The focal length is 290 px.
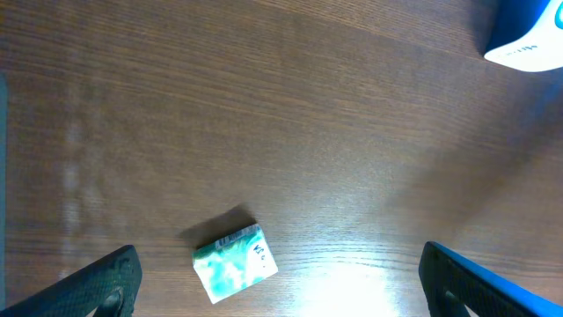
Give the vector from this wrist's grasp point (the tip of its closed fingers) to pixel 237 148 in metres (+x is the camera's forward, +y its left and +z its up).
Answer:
(0.196, 0.045, 0.044)

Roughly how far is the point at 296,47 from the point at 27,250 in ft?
1.056

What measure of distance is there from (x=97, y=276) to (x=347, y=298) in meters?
0.343

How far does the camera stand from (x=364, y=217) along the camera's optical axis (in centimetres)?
34.0

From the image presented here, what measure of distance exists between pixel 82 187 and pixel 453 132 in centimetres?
40.8

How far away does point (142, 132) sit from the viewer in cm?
26.8

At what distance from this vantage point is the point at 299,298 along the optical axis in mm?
341

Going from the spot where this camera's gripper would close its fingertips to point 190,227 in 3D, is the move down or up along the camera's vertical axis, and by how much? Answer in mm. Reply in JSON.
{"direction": "down", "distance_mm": 38}

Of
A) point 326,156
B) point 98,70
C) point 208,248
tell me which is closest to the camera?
point 98,70

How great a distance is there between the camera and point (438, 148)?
1.129ft

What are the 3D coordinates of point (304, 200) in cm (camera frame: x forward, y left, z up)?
(31.8, -2.5, -4.6)

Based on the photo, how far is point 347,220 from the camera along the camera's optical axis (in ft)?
1.100

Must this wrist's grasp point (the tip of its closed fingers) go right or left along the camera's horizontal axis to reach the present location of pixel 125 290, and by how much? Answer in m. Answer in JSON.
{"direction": "left", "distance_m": 0.047}

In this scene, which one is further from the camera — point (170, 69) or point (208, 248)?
point (208, 248)

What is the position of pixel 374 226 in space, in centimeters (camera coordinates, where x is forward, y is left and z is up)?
(34.5, -11.2, -8.2)

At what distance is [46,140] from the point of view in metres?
0.252

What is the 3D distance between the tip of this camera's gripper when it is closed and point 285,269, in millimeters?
253

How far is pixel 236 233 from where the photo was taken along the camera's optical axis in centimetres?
29.8

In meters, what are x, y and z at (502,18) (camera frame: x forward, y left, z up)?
(0.319, -0.250, 0.158)

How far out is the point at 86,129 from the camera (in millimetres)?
257

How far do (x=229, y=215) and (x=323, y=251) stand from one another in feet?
0.394

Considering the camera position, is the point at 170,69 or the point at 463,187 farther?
the point at 463,187

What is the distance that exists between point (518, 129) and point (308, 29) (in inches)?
12.06

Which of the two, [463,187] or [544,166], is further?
[544,166]

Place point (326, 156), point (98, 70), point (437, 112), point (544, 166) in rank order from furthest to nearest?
point (544, 166) → point (437, 112) → point (326, 156) → point (98, 70)

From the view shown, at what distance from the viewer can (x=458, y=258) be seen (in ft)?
0.258

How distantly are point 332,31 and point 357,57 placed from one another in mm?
39
